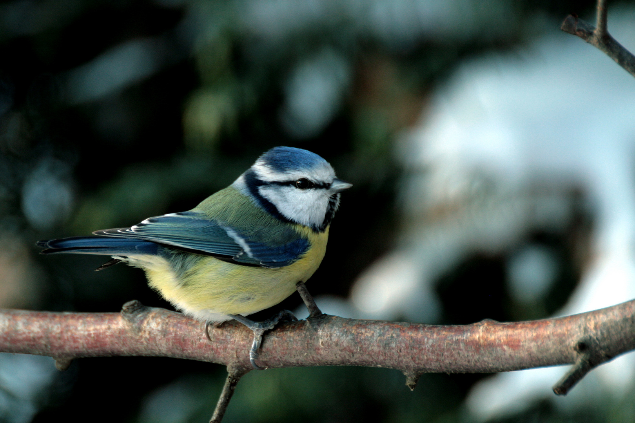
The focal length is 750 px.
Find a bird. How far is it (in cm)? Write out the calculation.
Position in the image: (230, 240)
Opposite edges: (42, 253), (350, 187)
Size in pixels = √((350 − 42)² + (253 − 187)²) = 315 px
Real size ≈ 11.2 cm
Distance from the camera = focal length × real size / size in pixels = 750 × 11.2 / 315 = 26.7 cm
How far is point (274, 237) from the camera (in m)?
0.271
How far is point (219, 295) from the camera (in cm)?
25.8
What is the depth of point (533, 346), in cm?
20.4
